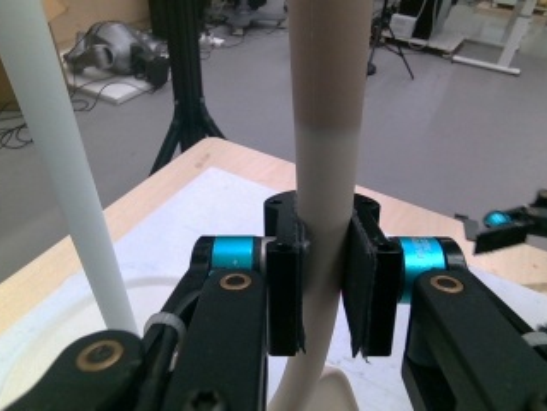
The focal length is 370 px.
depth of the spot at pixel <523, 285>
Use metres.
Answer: 0.441 metres.
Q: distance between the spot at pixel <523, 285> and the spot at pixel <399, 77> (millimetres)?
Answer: 2523 millimetres.
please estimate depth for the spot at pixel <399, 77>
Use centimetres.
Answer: 266.7 centimetres.
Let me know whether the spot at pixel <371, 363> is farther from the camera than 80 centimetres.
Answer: No.
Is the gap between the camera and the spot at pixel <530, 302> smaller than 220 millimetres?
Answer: No.
